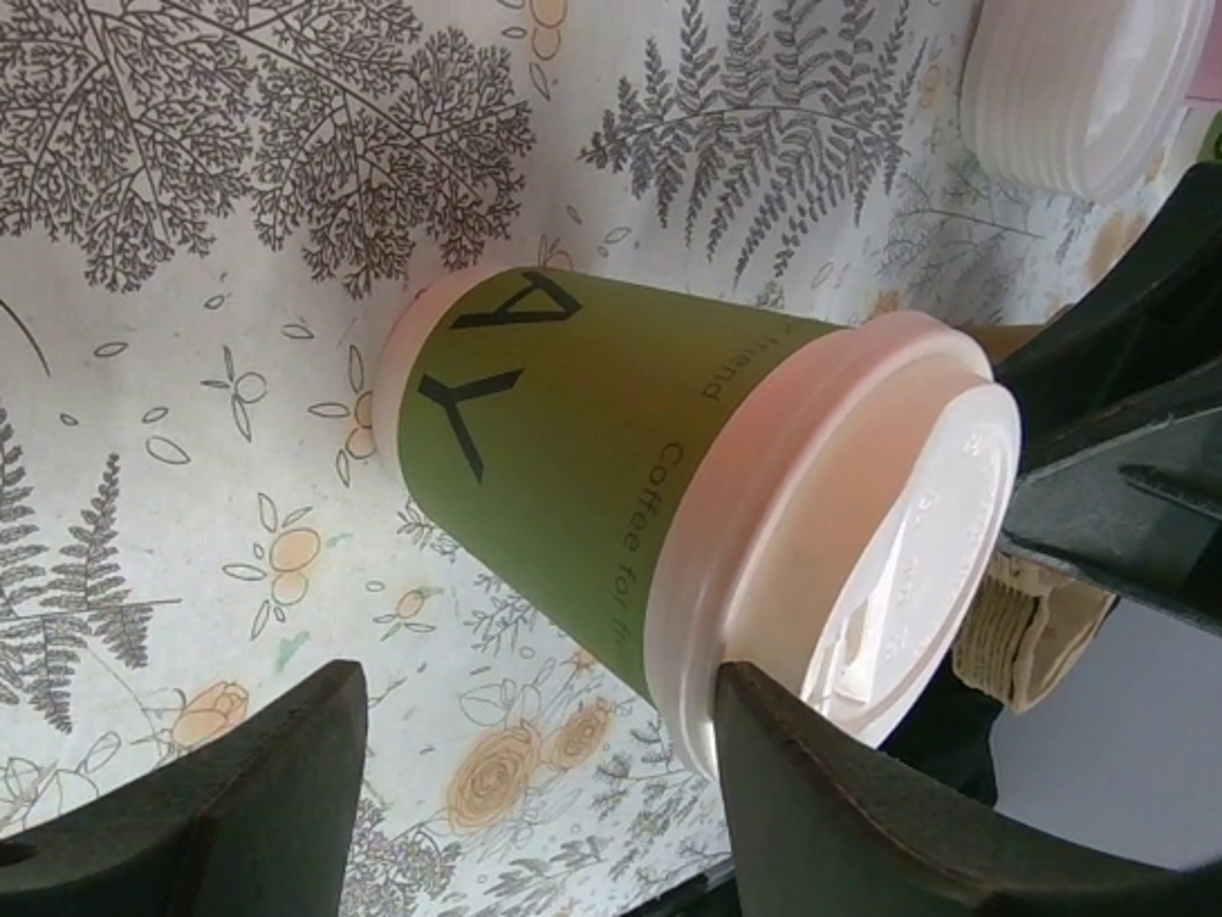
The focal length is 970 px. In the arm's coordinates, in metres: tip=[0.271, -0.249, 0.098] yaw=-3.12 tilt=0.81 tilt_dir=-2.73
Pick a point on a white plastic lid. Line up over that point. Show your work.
White plastic lid: pixel (1084, 66)
Spot straight below the gripper: (246, 464)
Error right in the picture: about 0.279 m
Error up in the picture: about 0.057 m
Picture right, in the arm's axes = (cos(yaw), sin(yaw)) = (cos(-3.12), sin(-3.12)) = (-1.000, -0.022)
Picture up, in the arm's axes = (-sin(yaw), cos(yaw)) = (0.022, -1.000)
Move = error right * picture right + error up * picture up = 0.279 * (-1.000, -0.022) + 0.057 * (0.022, -1.000) = (-0.278, -0.063) m
New position = tip + move = (0.271, -0.249) + (-0.278, -0.063) = (-0.007, -0.312) m
Length of the move = sqrt((-0.278)^2 + (-0.063)^2) = 0.285 m
Lined up before the move (within 0.02 m)? 0.285 >= 0.02, so no
